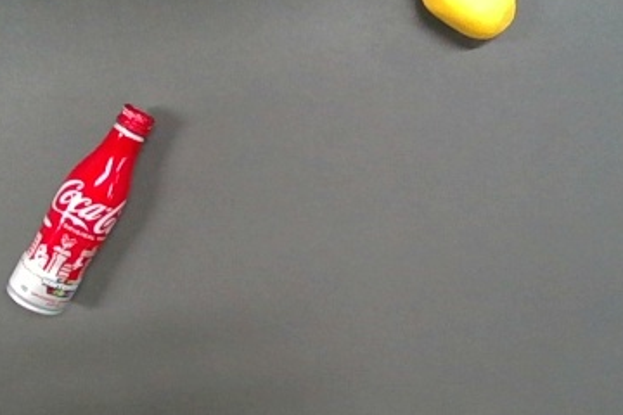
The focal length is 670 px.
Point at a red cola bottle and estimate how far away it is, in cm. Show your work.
Location: (89, 201)
Endpoints: (26, 309), (142, 111)
Size in pixels = sqrt((142 - 26)**2 + (309 - 111)**2) = 229 px
True size ~ 19.2 cm
Depth = focal length * true size / size in pixels = 670 * 19.2 / 229 = 56.2 cm
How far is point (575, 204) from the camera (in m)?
0.579
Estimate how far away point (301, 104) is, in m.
0.565
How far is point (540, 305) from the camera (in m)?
0.596
